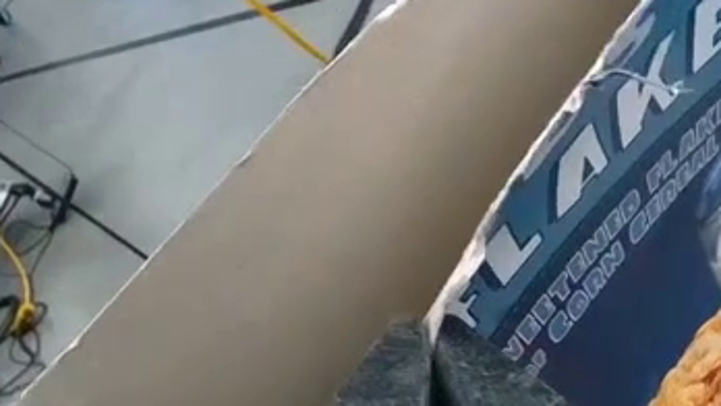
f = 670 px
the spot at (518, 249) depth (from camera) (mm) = 111
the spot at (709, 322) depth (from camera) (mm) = 162
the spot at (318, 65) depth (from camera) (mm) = 2352
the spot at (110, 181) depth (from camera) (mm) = 2511
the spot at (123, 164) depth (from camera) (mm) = 2552
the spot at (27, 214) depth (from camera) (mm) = 2605
